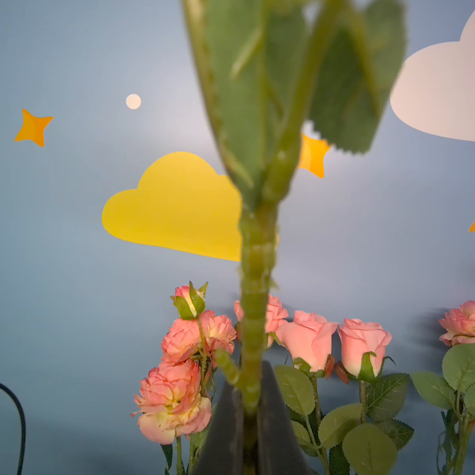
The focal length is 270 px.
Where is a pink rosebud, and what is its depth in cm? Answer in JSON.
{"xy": [364, 336], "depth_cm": 29.1}
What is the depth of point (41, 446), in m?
0.414
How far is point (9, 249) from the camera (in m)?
0.414
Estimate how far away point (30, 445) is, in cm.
41.7
